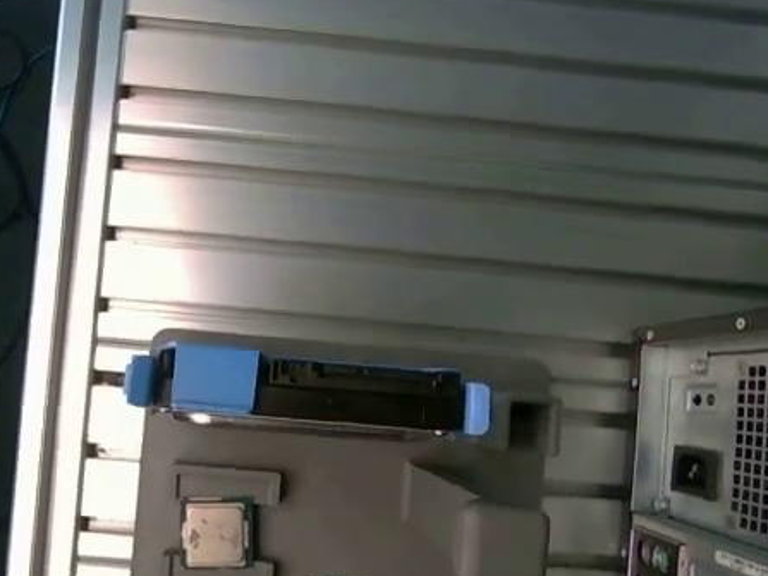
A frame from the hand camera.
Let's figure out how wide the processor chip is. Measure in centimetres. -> 3.4
